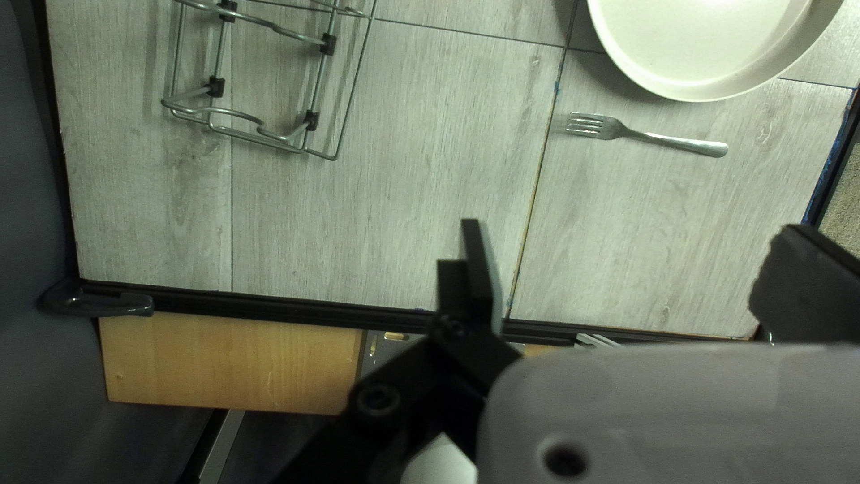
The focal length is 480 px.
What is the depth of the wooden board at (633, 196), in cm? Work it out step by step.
True size: about 30.1 cm
Edges: (538, 183), (800, 219)
Apparent size = sqrt((800 - 538)^2 + (219 - 183)^2) = 264 px
Depth = focal length * true size / apparent size = 480 * 30.1 / 264 = 54.7 cm
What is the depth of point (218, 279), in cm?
52.1
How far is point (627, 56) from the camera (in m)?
0.455
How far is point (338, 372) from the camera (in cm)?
57.0
